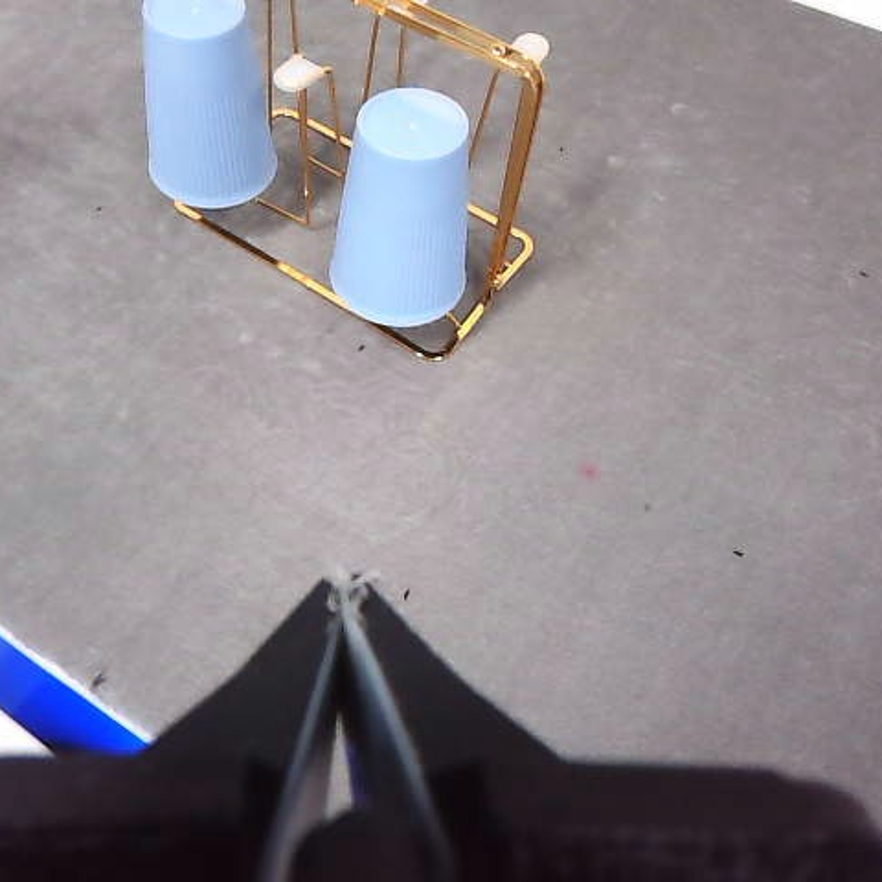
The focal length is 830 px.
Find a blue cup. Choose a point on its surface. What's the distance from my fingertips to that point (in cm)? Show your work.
Where the fingertips would meet: pixel (350, 598), depth: about 13.4 cm
Blue cup: pixel (212, 151), depth: about 47.9 cm
Forward = object depth - fingertip depth = 47.9 - 13.4 = 34.5 cm
Right of the fingertips: about -8.0 cm
Down from the fingertips: about -19.2 cm
Total distance = sqrt(forward^2 + right^2 + down^2) = sqrt(34.5^2 + (-8.0)^2 + (-19.2)^2) = 40.3 cm
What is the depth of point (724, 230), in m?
0.576
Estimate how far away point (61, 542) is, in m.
0.449
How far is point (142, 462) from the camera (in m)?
0.475
